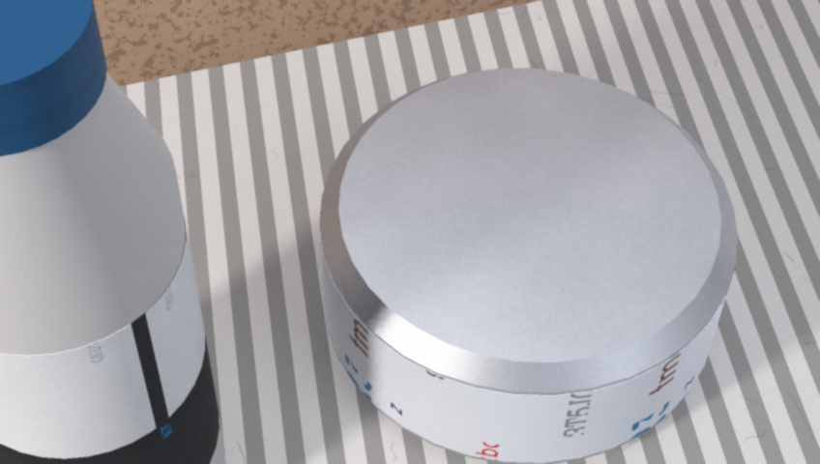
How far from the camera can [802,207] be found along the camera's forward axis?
13.26 inches

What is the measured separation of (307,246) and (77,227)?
12.3 cm

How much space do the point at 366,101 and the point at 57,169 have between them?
161 millimetres

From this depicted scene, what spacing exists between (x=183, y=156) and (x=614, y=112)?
0.105 metres

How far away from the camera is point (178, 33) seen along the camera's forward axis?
1.152ft

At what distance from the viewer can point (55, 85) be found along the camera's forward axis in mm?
191

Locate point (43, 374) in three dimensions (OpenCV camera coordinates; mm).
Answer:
(-57, 22, 224)

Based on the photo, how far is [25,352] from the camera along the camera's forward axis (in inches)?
8.63

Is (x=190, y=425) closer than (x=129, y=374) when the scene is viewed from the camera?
No

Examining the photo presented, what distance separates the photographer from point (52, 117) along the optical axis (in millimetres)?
194

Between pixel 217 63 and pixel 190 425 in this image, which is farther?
pixel 217 63

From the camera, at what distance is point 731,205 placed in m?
0.296

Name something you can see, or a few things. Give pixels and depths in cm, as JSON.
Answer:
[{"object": "can", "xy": [524, 264], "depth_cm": 28.1}]

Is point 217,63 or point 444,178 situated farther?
point 217,63

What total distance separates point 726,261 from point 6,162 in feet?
0.484

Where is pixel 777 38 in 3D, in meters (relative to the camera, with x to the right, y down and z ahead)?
(0.095, -0.050, 0.372)

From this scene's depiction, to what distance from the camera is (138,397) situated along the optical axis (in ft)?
0.782

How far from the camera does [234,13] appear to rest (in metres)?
0.351
